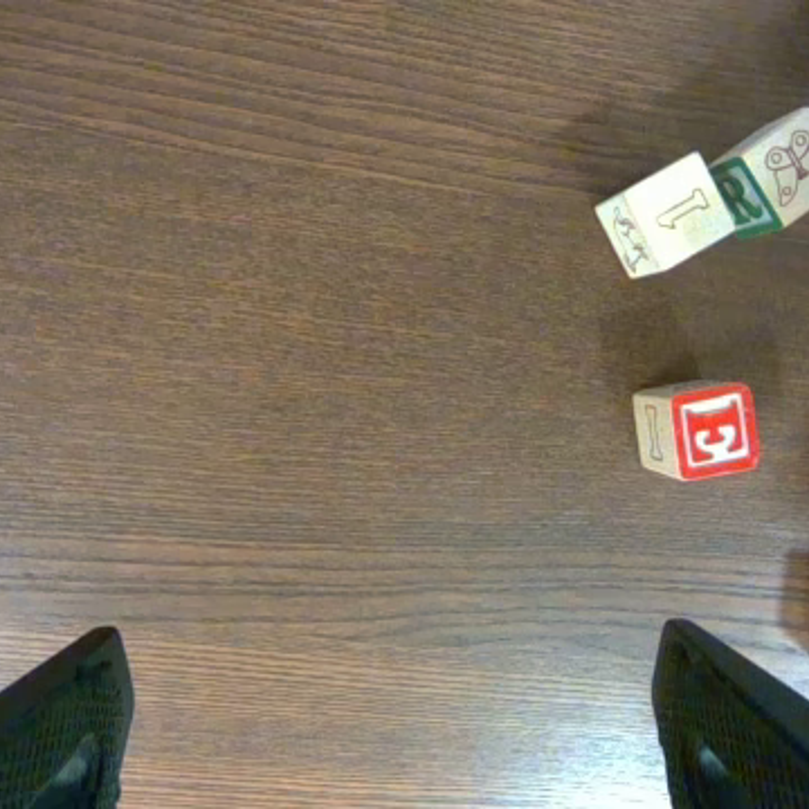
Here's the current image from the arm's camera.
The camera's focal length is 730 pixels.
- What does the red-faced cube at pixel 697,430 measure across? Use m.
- Something like 0.041 m.
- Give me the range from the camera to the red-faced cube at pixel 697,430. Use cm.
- I'd say 25.0 cm.
